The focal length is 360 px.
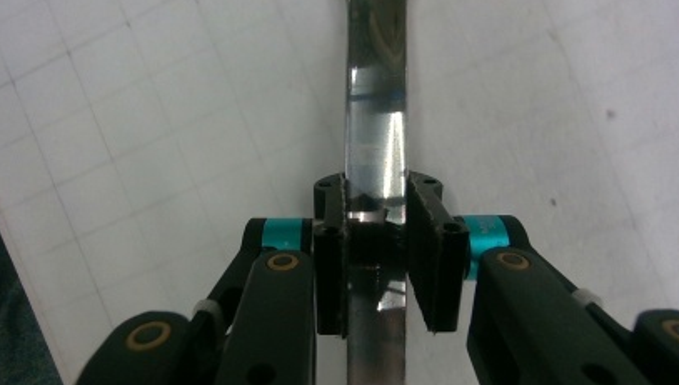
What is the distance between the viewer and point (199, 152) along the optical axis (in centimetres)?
11.7

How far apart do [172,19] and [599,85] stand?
0.431 feet

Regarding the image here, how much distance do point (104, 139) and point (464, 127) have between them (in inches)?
4.61

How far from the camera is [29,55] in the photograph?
12.2 centimetres

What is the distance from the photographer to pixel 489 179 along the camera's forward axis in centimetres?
10.8

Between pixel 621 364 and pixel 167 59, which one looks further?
pixel 167 59

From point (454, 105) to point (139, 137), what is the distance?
0.333ft

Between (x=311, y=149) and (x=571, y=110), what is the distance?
7.7 cm

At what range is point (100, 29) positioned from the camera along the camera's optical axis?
11.8cm

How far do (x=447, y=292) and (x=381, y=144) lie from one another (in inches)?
1.50

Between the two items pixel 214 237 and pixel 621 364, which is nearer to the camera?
pixel 621 364

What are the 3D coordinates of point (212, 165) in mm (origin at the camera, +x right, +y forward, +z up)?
(-41, 117, 9)

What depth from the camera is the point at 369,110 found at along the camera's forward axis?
9.0cm

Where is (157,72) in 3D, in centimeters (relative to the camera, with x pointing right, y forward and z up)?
(-5.9, 11.7, 3.9)

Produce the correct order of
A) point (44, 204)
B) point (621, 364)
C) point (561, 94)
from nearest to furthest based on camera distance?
point (621, 364)
point (561, 94)
point (44, 204)

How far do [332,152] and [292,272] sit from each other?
57 mm

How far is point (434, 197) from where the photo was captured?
0.082 meters

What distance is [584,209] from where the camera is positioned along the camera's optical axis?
0.106 m

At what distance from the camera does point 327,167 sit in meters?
0.113

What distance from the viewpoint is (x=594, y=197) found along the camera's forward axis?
105 millimetres

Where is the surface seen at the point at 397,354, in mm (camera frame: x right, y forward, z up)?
(14, 87, -39)

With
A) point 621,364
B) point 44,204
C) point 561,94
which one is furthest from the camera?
point 44,204
